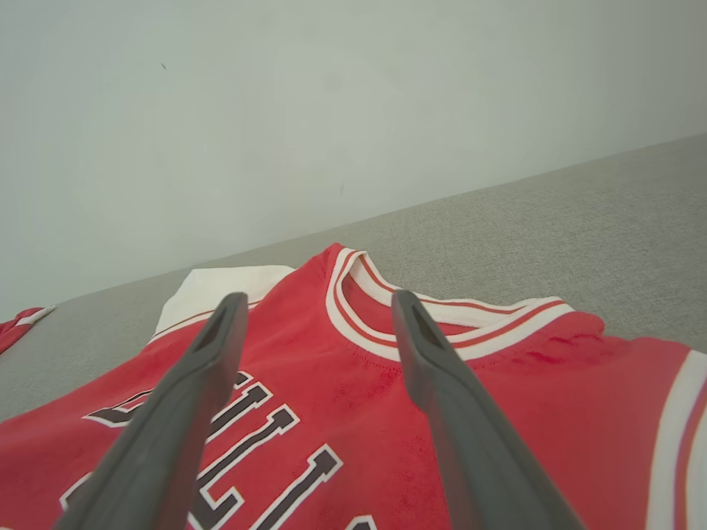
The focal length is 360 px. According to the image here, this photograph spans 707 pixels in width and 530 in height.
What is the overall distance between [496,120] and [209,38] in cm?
40.6

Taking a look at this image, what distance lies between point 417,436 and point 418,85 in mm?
473

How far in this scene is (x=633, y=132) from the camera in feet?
1.643

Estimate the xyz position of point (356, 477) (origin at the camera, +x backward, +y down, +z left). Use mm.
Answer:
(-147, 92, -1)

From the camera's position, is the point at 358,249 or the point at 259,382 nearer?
the point at 259,382

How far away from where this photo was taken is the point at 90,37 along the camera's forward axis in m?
0.506

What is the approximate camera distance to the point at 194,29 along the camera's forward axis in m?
0.492

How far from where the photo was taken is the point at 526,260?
10.09 inches

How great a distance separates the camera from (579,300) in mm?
211

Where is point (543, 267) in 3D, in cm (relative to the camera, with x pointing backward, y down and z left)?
(-24.4, 0.2, -12.6)

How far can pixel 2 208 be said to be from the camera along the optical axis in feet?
2.139

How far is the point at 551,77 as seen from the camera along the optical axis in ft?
1.586

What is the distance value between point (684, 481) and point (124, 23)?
27.87 inches

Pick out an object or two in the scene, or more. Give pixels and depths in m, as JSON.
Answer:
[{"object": "garment", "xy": [523, 412], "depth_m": 0.151}]

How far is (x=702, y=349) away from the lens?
0.165 m

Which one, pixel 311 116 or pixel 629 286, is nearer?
pixel 629 286

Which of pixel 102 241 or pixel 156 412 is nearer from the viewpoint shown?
pixel 156 412
